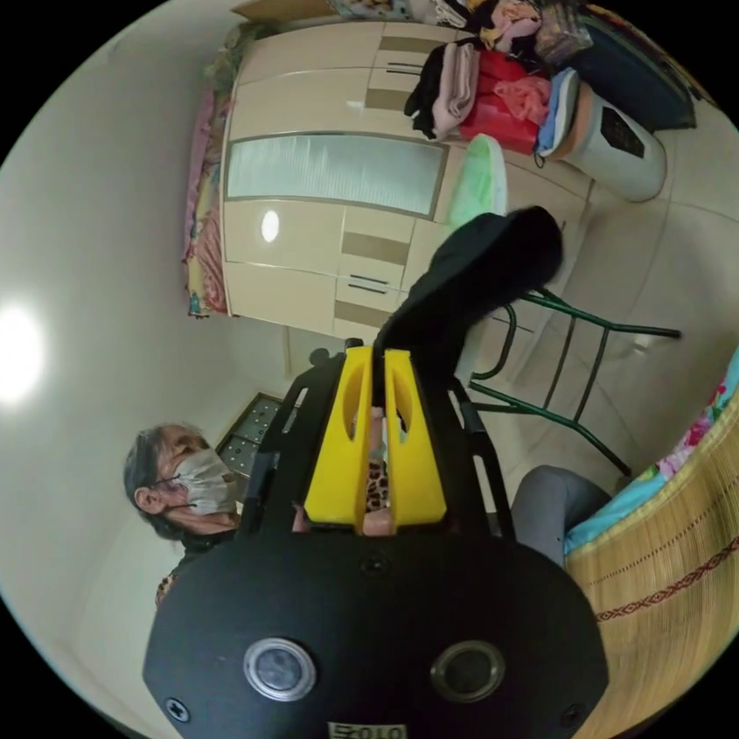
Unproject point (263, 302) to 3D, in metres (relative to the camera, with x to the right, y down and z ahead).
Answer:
(-0.879, -0.562, 1.884)

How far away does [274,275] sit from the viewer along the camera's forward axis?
1.730m

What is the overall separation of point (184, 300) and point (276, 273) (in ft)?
4.203

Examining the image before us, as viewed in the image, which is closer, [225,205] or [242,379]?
[225,205]

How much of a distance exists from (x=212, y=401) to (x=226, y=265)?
204.7cm

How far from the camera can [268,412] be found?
308.7 centimetres

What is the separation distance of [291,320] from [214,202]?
50.01 inches

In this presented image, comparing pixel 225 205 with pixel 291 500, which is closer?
pixel 291 500

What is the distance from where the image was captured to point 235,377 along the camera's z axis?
3399 millimetres

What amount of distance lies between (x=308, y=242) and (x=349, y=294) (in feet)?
1.522

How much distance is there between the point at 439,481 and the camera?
6.5cm

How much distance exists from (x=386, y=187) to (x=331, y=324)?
3.393 ft

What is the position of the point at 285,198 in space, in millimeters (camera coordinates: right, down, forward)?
(-580, -1171, 1386)

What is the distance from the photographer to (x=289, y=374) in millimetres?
3179

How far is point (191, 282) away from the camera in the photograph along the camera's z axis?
1967 mm

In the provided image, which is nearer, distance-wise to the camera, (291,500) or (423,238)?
(291,500)

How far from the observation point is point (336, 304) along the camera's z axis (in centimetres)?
173.8

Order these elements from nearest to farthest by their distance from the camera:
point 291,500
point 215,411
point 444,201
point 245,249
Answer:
point 291,500, point 444,201, point 245,249, point 215,411

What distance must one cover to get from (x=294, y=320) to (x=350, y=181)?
1107 mm

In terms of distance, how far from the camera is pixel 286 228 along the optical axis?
4.938ft

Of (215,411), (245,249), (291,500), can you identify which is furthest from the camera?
(215,411)

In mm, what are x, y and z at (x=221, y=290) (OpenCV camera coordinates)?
(-1366, -736, 1966)

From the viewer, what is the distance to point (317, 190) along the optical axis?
1319mm
